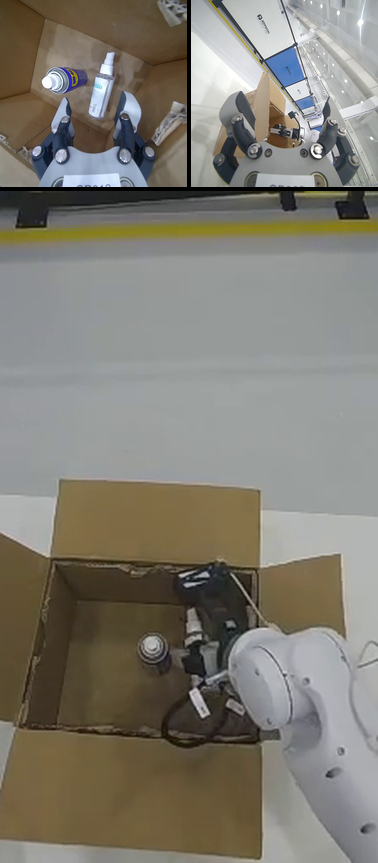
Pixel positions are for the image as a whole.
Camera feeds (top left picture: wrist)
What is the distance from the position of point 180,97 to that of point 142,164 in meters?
0.080

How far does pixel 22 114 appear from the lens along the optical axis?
0.207 metres

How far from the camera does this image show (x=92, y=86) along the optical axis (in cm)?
23.1

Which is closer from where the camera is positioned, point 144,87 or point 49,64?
point 144,87

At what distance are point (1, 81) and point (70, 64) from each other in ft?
0.522

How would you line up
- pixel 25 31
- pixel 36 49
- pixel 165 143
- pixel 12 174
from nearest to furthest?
pixel 165 143
pixel 12 174
pixel 25 31
pixel 36 49

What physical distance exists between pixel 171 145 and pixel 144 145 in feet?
0.085

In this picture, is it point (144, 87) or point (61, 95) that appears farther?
point (61, 95)

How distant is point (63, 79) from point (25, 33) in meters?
0.174

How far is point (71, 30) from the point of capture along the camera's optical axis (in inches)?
8.18

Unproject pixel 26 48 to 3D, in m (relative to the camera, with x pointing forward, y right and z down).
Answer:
(0.210, -0.169, -0.113)

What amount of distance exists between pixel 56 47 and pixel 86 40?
0.281 feet

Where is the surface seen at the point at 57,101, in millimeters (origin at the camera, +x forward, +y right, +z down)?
(271, -112, 26)

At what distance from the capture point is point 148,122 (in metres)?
0.117

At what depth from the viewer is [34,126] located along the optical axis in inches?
7.59

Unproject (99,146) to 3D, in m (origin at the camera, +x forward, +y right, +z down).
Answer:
(0.218, 0.015, 0.134)

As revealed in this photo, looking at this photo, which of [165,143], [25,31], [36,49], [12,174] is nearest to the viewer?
[165,143]

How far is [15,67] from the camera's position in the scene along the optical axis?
0.208 m

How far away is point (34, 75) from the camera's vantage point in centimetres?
26.7

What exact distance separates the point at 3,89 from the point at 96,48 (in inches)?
9.62

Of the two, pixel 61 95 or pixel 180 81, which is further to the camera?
pixel 61 95

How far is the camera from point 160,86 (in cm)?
12.7

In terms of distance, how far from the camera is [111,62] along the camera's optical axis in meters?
0.165
